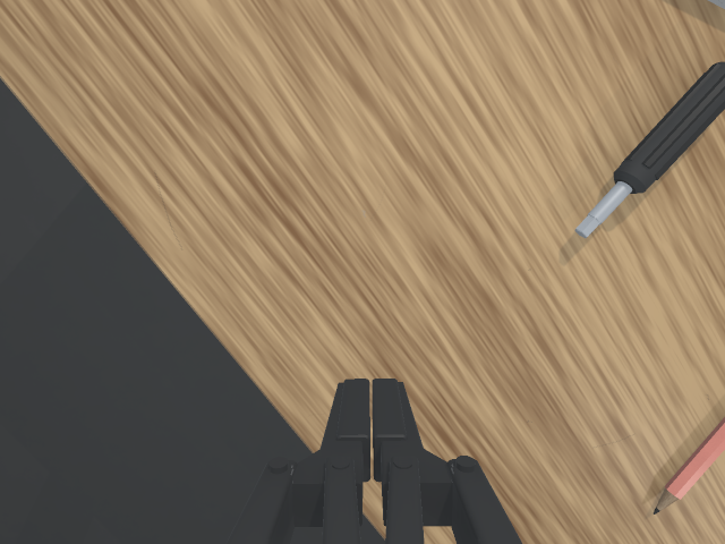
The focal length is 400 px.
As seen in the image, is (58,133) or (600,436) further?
(600,436)

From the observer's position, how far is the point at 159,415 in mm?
1116

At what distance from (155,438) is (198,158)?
1.17 meters

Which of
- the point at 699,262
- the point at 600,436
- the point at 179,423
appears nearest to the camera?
the point at 699,262

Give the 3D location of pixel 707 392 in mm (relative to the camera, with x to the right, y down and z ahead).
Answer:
(214, 75, 250)

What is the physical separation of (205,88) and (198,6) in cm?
3.8

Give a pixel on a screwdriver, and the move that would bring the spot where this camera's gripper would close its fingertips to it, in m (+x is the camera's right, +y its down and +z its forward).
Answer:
[663,144], offset (0.146, -0.110, 0.051)

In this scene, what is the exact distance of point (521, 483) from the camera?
25.9cm

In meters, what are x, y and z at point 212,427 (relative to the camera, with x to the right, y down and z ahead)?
(-0.419, 0.435, 1.128)

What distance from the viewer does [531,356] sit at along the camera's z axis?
0.24 meters

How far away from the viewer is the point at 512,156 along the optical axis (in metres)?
0.22

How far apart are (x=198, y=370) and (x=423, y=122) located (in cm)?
105.7

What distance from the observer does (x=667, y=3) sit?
0.671ft

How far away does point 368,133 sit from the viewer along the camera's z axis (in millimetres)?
213

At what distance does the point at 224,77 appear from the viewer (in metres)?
0.21

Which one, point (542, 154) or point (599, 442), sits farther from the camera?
point (599, 442)

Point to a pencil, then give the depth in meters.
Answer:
[693,467], 0.252 meters

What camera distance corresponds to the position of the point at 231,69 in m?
0.20

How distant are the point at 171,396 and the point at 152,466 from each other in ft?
0.75
